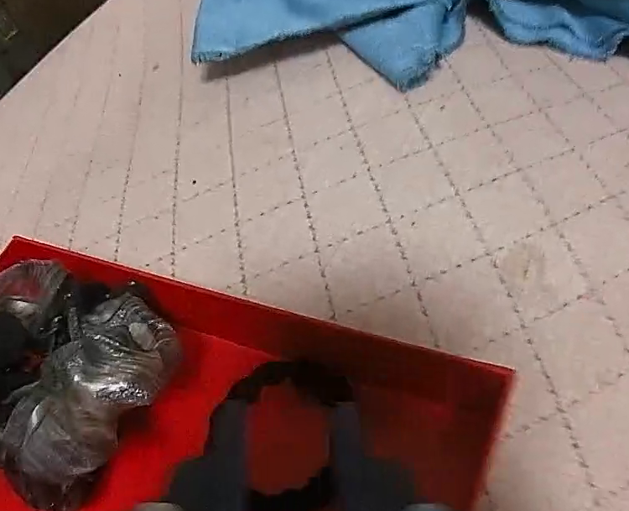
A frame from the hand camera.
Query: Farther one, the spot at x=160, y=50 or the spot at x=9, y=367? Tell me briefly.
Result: The spot at x=160, y=50 is deeper.
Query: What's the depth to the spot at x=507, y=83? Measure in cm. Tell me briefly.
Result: The spot at x=507, y=83 sits about 26.7cm away.
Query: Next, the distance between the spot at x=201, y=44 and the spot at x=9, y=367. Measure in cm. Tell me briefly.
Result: I'd say 24.6cm.
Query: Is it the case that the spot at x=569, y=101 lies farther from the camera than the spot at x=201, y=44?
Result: No
